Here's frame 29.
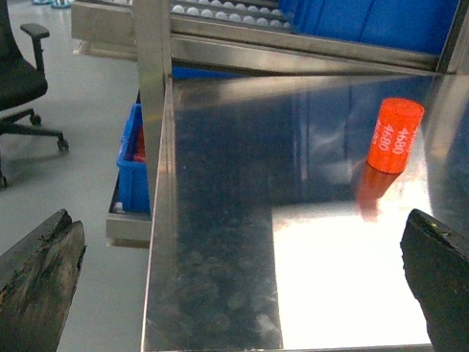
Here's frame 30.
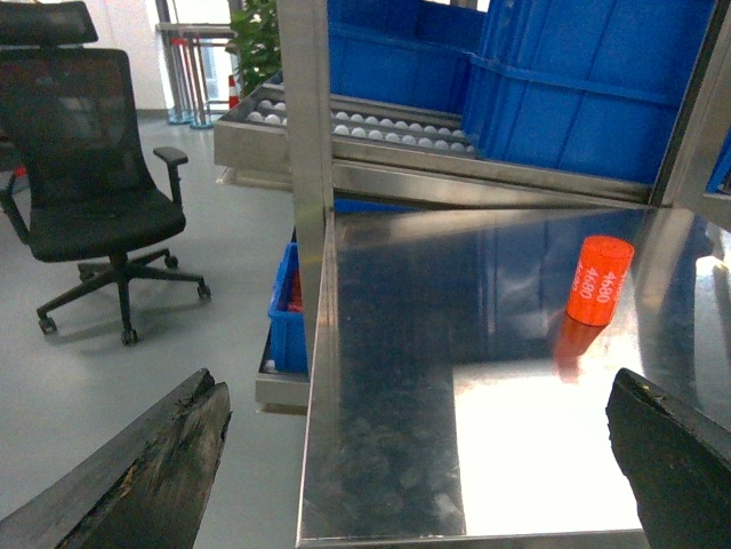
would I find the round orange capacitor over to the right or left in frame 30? right
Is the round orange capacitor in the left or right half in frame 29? right
